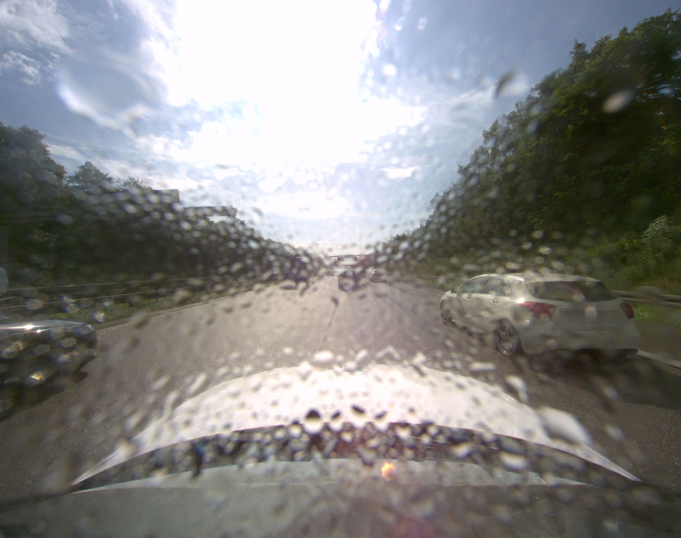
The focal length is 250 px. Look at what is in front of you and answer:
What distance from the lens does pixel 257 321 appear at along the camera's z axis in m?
7.44

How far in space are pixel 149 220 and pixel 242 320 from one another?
66.0 ft

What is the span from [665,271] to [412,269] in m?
39.1

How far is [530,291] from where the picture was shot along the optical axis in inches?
158

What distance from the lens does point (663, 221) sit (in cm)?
1178

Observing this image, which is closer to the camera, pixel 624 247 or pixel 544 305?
pixel 544 305

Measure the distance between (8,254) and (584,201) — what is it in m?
44.5

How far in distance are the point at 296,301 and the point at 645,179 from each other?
1941cm

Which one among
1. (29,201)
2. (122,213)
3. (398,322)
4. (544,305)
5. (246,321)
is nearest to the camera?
(544,305)

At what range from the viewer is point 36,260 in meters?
28.8

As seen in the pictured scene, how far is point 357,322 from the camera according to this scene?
723 cm

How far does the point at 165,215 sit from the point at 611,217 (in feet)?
99.3

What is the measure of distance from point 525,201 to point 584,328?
75.2 feet

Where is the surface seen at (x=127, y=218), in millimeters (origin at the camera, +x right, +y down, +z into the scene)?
(-17616, -3924, 20625)

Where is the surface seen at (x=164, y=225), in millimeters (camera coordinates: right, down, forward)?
(-15395, -3529, 21645)

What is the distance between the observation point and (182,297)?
13.0m

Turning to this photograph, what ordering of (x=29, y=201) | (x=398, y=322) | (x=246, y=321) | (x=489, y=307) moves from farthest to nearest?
(x=29, y=201) → (x=246, y=321) → (x=398, y=322) → (x=489, y=307)

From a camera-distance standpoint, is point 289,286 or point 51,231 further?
point 51,231

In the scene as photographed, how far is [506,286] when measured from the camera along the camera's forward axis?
4662mm

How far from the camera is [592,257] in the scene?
13.5 metres

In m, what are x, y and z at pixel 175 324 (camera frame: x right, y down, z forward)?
(-4.86, 1.61, 7.28)

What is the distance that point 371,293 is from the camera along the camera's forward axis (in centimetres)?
1556

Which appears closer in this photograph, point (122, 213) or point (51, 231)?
point (122, 213)
